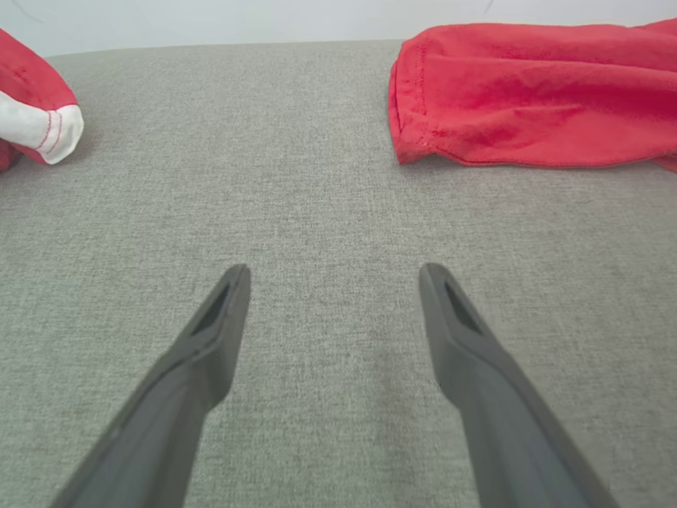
For the spot at pixel (311, 15) versus the spot at pixel (213, 101), closer to the camera is the spot at pixel (213, 101).
The distance of the spot at pixel (213, 101) from the spot at pixel (150, 23) is about 35.7 centimeters.
Along the camera's viewing axis, the spot at pixel (119, 40) is 54.7 centimeters out.
Along the camera's viewing axis, the spot at pixel (150, 23) is 53.8 centimeters out.
The spot at pixel (119, 40) lies at a distance from the spot at pixel (620, 35) of about 56.5 centimeters.
A straight line from the spot at pixel (621, 122) to the spot at pixel (571, 225) would be 8.7 centimeters long.
